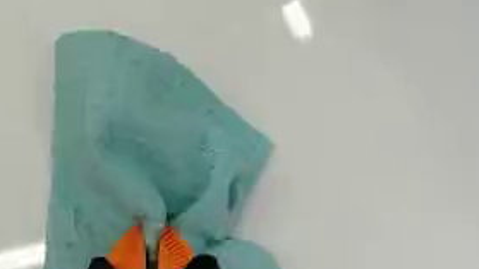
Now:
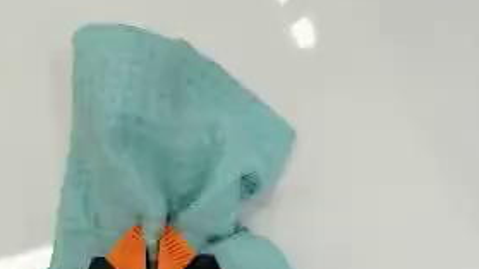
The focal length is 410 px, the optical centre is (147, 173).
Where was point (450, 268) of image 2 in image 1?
[425, 213]
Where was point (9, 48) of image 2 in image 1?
[2, 15]
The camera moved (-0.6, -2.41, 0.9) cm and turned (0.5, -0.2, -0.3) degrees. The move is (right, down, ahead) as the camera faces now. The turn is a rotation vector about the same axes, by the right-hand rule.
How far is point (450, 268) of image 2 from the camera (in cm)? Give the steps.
Match in image 1: (425, 213)
Lens distortion: small
Corrected for the turn = (425, 213) rotated by (-0.5, 0.2, 0.3) degrees = (427, 218)
Shift in y = 218 − 268 = -50 px
Pixels from centre = 218 − 173 = 45 px
Depth = (focal length × move down − pixels from centre × move ahead) ÷ shift = (410 × (-2.41) − 45 × 0.9) ÷ (-50) = (-988.1 − 40.5) ÷ (-50) = -1028.6 ÷ (-50) = 20.6 cm
